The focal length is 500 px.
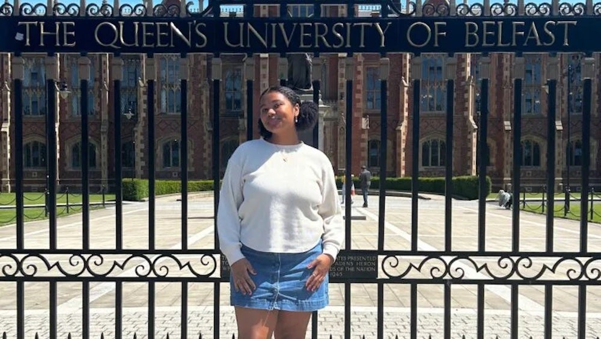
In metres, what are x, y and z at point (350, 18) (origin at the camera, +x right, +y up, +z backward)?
(0.42, 1.26, -4.15)

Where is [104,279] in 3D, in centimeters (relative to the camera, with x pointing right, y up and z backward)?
(-166, -93, -420)

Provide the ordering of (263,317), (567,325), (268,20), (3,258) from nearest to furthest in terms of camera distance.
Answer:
1. (263,317)
2. (268,20)
3. (567,325)
4. (3,258)

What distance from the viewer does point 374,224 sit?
16.1 meters

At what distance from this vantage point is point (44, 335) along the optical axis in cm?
522

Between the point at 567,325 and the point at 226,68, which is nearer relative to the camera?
the point at 567,325

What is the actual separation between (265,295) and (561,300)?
5487 mm

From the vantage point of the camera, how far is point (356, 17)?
4.19 meters

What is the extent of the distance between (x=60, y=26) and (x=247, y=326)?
9.86 feet

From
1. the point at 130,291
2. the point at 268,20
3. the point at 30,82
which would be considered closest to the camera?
the point at 268,20

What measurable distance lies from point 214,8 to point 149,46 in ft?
2.09

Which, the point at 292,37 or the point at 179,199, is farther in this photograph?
the point at 179,199

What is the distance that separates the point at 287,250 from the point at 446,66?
2.36m

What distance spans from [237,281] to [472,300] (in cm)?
486

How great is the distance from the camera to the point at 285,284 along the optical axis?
9.76 feet

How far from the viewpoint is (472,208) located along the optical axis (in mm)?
23422

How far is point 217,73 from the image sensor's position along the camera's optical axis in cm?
430

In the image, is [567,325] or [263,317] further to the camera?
[567,325]

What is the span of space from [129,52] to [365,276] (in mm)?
2770

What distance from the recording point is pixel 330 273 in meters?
4.21

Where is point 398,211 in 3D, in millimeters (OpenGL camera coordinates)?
(4184, -1766, -21094)

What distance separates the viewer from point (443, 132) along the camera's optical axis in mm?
36531

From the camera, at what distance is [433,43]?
4184 millimetres
